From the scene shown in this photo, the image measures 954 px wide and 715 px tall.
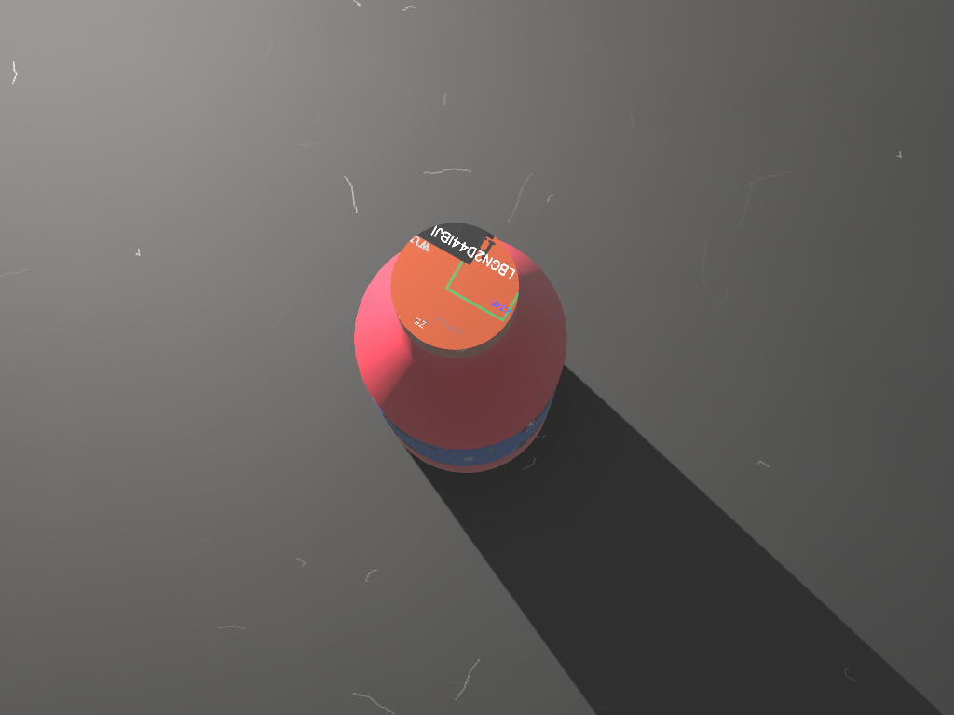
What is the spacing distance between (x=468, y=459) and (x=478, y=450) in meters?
0.037

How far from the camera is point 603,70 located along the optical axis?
68.6cm

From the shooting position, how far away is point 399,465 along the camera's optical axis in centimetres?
66.9

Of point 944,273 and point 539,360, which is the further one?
point 944,273

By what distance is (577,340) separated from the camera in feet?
2.212

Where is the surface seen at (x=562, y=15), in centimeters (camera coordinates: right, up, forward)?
(3.1, 12.4, 68.8)

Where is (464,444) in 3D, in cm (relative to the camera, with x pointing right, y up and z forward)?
(-0.4, -2.4, 53.5)

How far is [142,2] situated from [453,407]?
0.842ft

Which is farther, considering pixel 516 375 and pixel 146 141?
pixel 146 141

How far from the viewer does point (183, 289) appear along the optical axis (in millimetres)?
677

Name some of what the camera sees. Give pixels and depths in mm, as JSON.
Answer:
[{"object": "bottle", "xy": [461, 347], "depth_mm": 441}]

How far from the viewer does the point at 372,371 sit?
20.66 inches

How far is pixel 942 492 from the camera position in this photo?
66.7cm

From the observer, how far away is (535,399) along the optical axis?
0.527m

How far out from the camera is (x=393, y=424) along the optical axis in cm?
55.6

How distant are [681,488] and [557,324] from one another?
158mm

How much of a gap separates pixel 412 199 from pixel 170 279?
9.1cm

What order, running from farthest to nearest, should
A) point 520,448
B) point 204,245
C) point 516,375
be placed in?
point 204,245, point 520,448, point 516,375
